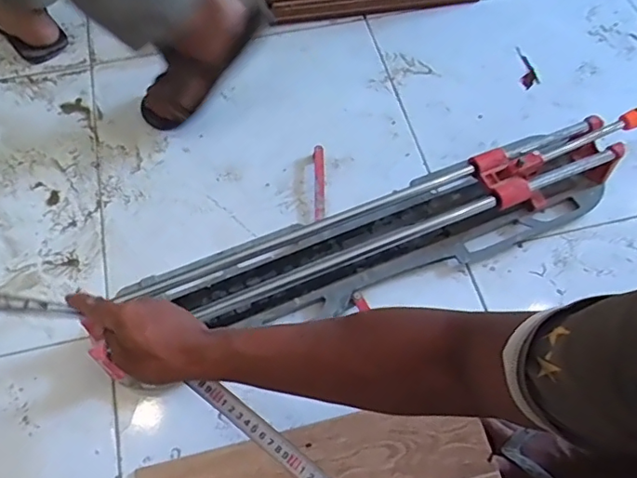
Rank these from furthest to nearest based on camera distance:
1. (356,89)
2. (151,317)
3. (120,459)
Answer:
(356,89) → (120,459) → (151,317)

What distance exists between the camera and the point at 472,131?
3.042ft

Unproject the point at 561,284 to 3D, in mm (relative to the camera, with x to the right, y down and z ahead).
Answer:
(341, 63, 784)

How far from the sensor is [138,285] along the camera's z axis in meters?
0.729

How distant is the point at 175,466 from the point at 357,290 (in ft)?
1.022

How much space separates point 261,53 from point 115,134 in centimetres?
28.1

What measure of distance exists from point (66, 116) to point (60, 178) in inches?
4.92

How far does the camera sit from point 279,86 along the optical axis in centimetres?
92.8

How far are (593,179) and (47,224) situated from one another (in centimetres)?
81.1

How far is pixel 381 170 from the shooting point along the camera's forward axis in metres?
0.862

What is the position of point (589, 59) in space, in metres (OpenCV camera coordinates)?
(0.495, -0.329, 1.023)

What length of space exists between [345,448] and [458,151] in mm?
511

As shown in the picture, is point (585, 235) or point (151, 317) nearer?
point (151, 317)

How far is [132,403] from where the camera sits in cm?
67.6

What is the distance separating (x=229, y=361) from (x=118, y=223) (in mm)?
396

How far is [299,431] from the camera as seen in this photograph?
63.5 cm

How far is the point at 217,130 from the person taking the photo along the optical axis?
892mm

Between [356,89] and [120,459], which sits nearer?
[120,459]

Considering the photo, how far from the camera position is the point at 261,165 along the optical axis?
0.872m

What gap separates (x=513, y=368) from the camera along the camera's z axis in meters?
0.365

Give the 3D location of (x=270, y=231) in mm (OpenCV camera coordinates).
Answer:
(-70, -12, 796)

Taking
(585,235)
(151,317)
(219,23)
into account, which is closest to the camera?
(151,317)

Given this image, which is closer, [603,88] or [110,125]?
[110,125]
